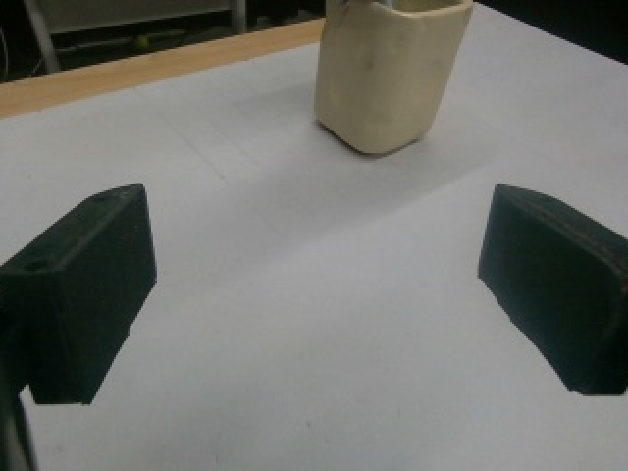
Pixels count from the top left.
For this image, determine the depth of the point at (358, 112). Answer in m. 0.309 m
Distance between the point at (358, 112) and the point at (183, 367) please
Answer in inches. 8.3 in
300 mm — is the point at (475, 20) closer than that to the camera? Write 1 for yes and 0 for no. 0
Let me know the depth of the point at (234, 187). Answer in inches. 11.5 in
